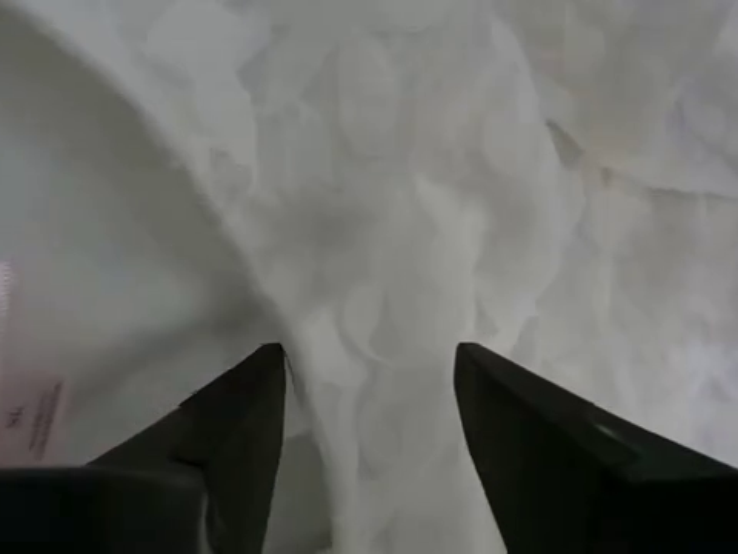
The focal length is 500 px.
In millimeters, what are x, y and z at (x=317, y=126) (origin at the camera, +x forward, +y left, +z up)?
(138, 15, 42)

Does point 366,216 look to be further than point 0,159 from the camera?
Yes

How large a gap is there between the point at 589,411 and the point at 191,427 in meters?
0.06

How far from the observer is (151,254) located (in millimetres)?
110

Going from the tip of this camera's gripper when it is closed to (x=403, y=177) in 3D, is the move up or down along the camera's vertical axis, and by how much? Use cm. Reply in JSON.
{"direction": "up", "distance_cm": 5.0}

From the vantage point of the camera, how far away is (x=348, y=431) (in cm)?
12.8

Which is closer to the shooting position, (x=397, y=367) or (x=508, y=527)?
(x=508, y=527)

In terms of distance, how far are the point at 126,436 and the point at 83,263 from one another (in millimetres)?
38

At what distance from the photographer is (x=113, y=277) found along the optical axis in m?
0.10

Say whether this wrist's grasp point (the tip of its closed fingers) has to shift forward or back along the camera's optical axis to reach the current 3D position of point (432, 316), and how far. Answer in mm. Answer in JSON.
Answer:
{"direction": "forward", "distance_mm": 38}

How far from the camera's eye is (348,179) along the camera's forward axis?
139 mm

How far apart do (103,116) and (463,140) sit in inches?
4.16

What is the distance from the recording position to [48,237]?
0.327 ft

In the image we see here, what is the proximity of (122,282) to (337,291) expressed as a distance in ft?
0.18

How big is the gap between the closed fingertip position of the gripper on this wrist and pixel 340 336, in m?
0.02

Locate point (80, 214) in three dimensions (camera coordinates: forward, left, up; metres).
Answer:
(0.104, 0.064, 0.014)

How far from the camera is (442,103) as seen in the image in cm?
15.9

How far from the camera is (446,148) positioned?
0.524ft

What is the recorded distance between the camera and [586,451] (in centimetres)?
6.4

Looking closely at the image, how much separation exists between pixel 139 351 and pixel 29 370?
0.83 inches

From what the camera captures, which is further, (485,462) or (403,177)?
(403,177)

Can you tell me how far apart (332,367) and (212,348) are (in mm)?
31

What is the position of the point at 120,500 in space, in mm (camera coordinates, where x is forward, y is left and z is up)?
(37, 20, -18)

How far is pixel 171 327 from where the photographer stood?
109 millimetres

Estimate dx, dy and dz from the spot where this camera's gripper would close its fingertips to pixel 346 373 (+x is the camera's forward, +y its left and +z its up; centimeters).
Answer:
(2.1, 0.6, -0.5)
